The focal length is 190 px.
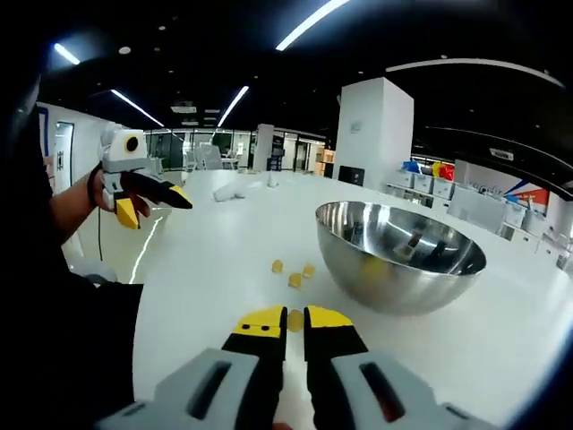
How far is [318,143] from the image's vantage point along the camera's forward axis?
601.1 cm

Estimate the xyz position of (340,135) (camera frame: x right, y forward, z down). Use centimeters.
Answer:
(85.8, 330.8, -153.1)

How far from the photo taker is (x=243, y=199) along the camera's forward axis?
60.3 cm

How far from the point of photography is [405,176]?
2370mm

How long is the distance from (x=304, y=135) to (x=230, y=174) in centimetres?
533.5

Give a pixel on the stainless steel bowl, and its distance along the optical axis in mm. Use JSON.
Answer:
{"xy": [398, 256], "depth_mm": 213}

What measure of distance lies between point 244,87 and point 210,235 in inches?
186.27

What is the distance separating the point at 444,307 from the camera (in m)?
0.167

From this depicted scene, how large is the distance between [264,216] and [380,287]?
36.9 centimetres

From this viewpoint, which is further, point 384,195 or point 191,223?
point 384,195

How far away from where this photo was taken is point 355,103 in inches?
112.68

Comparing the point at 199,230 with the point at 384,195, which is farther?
the point at 384,195

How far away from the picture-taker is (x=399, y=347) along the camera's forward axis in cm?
12.5

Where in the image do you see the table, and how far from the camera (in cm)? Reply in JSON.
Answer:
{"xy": [205, 269], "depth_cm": 22.1}

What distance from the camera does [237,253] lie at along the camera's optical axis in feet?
0.899

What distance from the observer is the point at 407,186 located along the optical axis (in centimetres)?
234.7

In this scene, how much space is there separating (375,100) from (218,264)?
331.3cm

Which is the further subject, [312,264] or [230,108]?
[230,108]

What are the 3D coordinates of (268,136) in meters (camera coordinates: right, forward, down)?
(-0.967, 6.184, -2.788)
